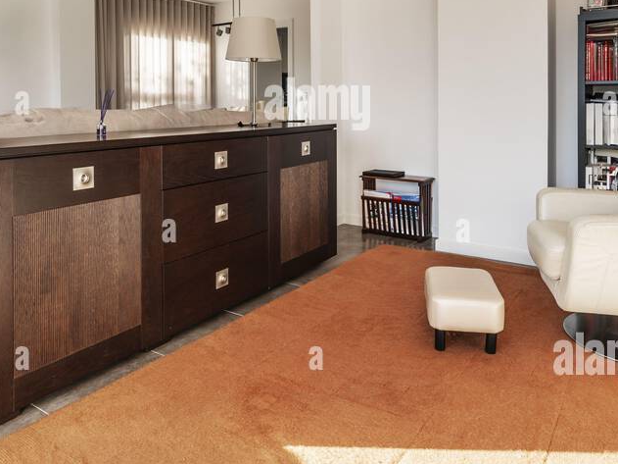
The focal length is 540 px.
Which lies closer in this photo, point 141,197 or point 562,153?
point 141,197

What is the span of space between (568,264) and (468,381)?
1.82 feet

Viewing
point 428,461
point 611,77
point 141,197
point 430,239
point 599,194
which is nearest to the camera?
point 428,461

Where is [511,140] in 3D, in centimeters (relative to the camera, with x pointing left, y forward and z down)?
(-135, 350, -62)

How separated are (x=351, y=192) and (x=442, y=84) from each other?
4.69ft

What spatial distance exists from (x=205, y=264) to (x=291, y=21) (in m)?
5.62

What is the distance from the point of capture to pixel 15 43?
6072mm

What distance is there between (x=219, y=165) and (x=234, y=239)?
1.28 ft

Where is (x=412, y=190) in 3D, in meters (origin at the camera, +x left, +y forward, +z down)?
(-0.86, 4.41, -0.36)

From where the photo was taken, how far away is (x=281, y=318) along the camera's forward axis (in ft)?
8.66

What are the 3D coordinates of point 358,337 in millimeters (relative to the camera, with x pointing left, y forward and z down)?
(-218, 2420, 436)

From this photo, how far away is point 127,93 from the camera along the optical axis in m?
7.15

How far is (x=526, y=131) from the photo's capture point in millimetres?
3425

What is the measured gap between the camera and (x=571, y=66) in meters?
3.53

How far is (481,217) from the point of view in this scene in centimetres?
372

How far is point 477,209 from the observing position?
12.2 ft

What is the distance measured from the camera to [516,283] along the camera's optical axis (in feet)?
10.3

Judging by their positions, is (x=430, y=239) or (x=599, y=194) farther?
(x=430, y=239)

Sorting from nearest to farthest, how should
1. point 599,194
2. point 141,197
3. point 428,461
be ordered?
point 428,461, point 141,197, point 599,194

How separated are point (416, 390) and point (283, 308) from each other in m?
0.93

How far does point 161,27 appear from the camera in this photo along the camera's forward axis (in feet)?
24.4

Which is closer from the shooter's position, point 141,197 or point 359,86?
point 141,197

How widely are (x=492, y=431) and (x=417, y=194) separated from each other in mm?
2748
